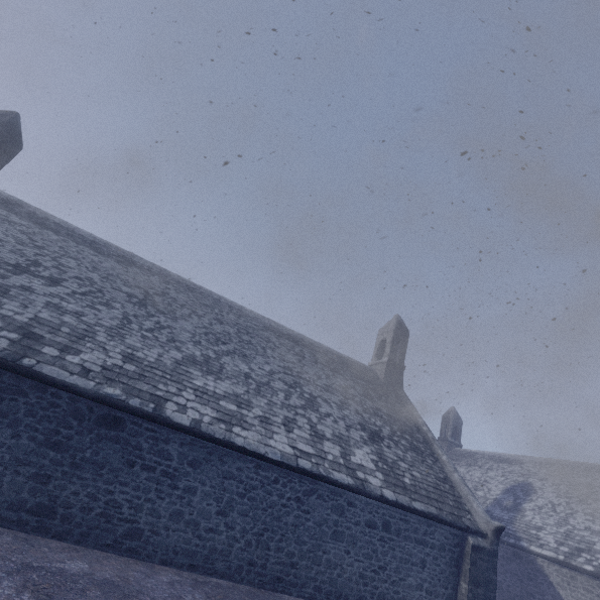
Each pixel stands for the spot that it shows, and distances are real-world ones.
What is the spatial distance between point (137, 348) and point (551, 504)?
24585mm

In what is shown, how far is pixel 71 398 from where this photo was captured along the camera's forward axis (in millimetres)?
7544

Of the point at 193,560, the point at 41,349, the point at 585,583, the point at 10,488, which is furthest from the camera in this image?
the point at 585,583

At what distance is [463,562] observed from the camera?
33.0ft

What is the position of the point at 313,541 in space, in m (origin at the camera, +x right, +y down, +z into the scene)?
(0.36, 6.62, 8.61)

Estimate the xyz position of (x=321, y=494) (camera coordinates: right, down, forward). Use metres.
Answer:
(0.61, 5.63, 9.09)

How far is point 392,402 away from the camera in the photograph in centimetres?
1596

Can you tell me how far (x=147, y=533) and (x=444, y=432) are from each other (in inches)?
1252

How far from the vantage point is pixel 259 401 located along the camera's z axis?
34.6ft

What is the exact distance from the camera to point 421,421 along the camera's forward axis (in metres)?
15.4

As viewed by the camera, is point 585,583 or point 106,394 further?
point 585,583

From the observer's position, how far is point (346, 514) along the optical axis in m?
9.18

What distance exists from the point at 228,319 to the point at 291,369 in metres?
3.81

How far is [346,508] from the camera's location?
30.3 feet

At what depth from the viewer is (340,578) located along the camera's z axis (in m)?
8.58

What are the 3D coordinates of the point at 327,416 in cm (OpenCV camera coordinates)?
(102, 439, 1184)

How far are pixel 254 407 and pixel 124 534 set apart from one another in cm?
433

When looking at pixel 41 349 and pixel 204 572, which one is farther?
pixel 41 349

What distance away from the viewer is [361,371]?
57.3 feet

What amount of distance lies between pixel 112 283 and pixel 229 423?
7358 millimetres

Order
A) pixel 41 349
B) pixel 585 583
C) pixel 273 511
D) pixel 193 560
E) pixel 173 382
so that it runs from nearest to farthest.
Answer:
pixel 193 560 → pixel 41 349 → pixel 273 511 → pixel 173 382 → pixel 585 583

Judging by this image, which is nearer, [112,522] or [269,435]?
[112,522]

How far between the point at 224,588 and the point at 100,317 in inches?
317
